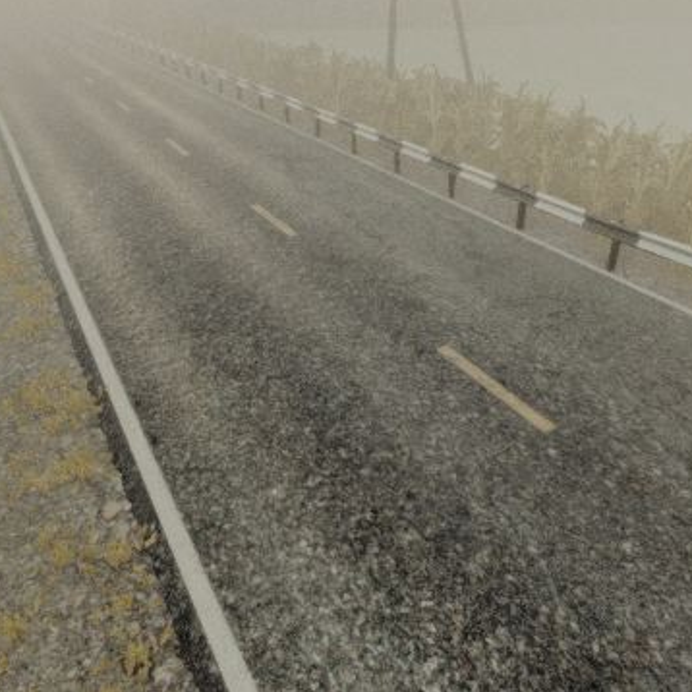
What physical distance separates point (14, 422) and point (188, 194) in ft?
22.0

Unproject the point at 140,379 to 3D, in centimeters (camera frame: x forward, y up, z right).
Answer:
(744, -35, -244)

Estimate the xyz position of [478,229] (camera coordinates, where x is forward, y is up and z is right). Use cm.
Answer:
(1104, 217, 241)

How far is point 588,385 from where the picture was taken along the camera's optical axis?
709cm

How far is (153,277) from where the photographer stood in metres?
9.52

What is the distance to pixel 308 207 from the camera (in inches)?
464

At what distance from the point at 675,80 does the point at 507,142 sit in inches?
750

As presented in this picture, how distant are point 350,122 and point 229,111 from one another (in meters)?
6.29

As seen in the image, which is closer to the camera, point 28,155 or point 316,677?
point 316,677

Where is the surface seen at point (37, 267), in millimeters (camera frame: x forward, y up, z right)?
(10278, 1359, -5160)

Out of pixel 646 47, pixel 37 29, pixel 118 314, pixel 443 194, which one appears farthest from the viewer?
pixel 37 29

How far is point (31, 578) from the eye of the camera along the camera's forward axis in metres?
5.48

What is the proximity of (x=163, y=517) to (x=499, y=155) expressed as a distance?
12.3 meters

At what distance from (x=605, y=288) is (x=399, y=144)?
6.20 metres

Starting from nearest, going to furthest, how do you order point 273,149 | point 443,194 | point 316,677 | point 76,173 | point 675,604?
point 316,677 → point 675,604 → point 443,194 → point 76,173 → point 273,149

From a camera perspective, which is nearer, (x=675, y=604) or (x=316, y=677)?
(x=316, y=677)

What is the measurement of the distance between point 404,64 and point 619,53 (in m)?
12.9

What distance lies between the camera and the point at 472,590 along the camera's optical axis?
16.6 ft

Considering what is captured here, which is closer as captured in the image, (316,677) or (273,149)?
(316,677)

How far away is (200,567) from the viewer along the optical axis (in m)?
5.36

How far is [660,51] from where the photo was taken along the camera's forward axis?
34.8m
